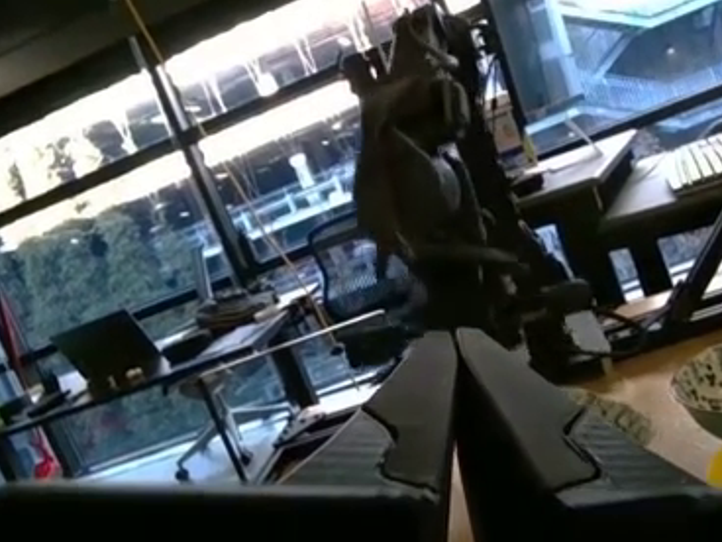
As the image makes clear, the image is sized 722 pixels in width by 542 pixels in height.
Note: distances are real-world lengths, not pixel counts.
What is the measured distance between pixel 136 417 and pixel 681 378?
3.457 metres

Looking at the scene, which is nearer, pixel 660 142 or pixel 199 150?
pixel 660 142

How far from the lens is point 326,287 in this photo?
3.213m

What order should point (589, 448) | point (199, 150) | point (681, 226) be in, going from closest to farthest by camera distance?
point (589, 448)
point (681, 226)
point (199, 150)

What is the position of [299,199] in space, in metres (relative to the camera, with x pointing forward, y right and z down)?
(3.295, -0.314, -0.371)

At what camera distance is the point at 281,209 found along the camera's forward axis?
10.897 ft

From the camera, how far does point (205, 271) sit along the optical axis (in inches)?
135.58

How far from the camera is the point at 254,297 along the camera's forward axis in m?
2.472

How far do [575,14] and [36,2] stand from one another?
8.306ft

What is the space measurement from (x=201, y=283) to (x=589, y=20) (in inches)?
92.58

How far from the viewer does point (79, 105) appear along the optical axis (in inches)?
131.86

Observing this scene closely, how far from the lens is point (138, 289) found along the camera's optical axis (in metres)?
3.522

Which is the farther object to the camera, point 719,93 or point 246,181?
point 246,181

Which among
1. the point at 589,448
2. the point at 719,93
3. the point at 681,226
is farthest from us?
the point at 719,93

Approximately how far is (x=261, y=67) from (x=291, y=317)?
1.438m

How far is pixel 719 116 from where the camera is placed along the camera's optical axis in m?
2.790

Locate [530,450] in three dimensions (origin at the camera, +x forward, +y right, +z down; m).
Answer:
(0.064, 0.017, 0.018)

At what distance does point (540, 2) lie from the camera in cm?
284.5

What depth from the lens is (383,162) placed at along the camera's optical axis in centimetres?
42.0

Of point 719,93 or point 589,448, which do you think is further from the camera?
point 719,93

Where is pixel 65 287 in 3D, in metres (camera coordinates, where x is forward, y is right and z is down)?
(3.582, -1.617, 0.089)

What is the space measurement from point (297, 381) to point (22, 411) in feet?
3.380

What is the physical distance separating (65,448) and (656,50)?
371.6 centimetres
